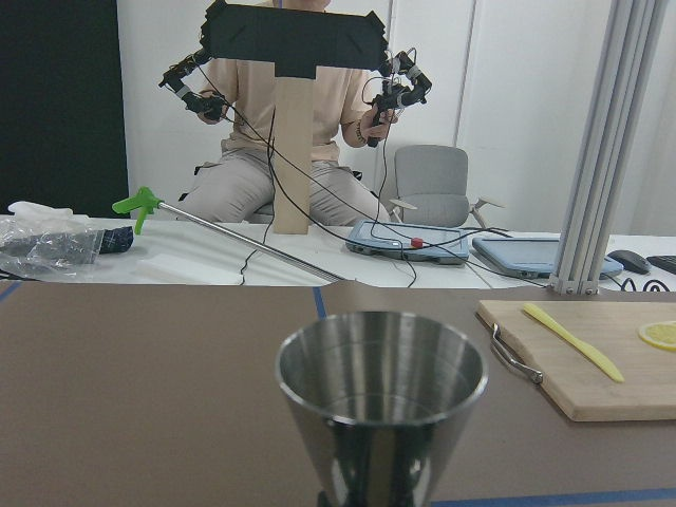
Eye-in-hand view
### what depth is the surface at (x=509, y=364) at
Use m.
0.543 meters

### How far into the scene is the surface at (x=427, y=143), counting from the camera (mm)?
2643 millimeters

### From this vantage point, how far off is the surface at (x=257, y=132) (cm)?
163.1 centimeters

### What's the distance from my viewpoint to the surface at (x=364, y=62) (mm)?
1195 millimeters

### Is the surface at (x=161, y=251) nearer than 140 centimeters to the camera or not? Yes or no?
yes

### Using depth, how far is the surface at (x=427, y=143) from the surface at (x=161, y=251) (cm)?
186.9 centimeters

